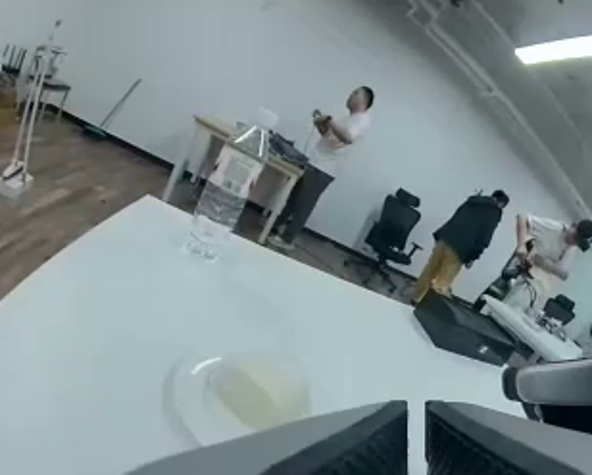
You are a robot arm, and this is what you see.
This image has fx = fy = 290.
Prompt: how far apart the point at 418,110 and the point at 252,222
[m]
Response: 2.14 m.

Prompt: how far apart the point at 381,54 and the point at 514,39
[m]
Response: 1.44 m.

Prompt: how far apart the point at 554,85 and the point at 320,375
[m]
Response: 4.13 m.

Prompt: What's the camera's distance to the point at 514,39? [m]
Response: 2.16 m.

